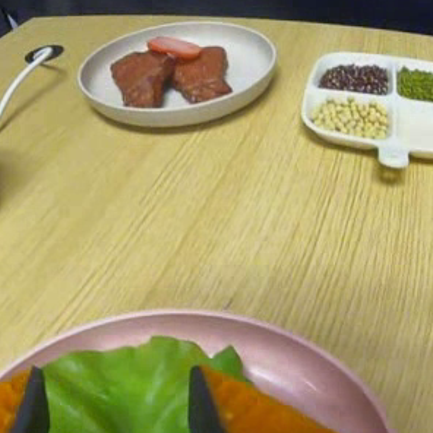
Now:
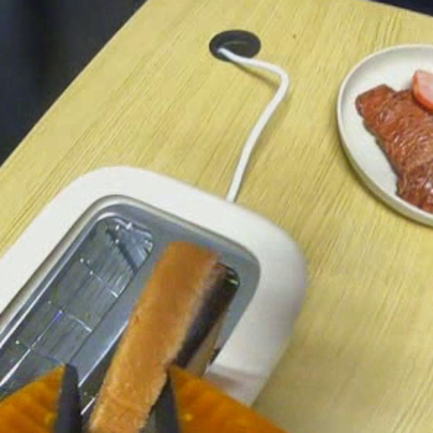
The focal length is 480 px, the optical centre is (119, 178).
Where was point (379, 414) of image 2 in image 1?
[68, 272]
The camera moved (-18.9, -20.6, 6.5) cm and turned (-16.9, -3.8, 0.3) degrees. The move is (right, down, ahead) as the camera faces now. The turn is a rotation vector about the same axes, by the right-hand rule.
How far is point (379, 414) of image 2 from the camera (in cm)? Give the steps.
In image 1: (68, 272)
Lens distortion: too large to triangulate
Depth ≈ 25.3 cm
